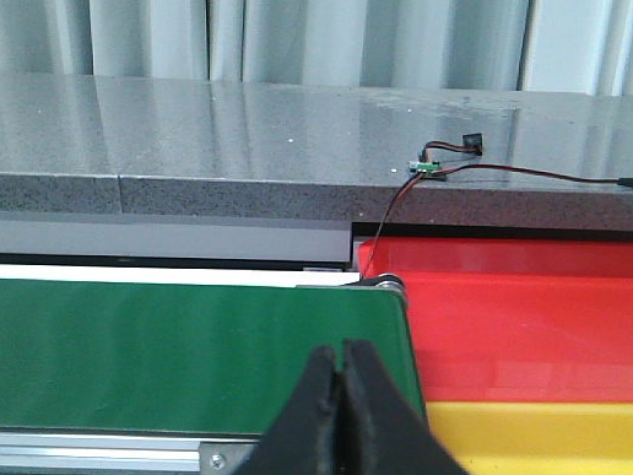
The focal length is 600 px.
Q1. depth from camera for the surface at x=471, y=103
I need it in cm.
A1. around 100.8 cm

Q2. Which is nearer to us in this shot, the surface at x=512, y=433 or the surface at x=632, y=19?
A2. the surface at x=512, y=433

Q3. Need depth of the surface at x=476, y=183 from the camera. I need it in cm.
A3. around 57.4 cm

Q4. Estimate how far from the lens the surface at x=470, y=183 is. I need it in cm.
A4. around 57.3 cm

